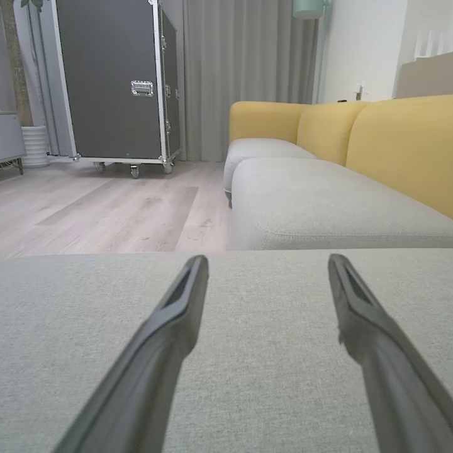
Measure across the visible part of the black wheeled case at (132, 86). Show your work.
True size ~ 72.8 cm
Opposite edges: (66, 90), (168, 85)
Size in the image = sqrt((168 - 66)**2 + (90 - 85)**2) = 102 px
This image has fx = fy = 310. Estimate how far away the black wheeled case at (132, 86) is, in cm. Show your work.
Distance from the camera = focal length * true size / size in the image = 310 * 72.8 / 102 = 221.3 cm
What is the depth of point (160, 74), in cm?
222.7
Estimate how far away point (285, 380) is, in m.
0.233
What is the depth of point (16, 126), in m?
2.285
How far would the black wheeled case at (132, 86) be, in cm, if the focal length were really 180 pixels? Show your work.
Distance from the camera = focal length * true size / size in the image = 180 * 72.8 / 102 = 128.5 cm
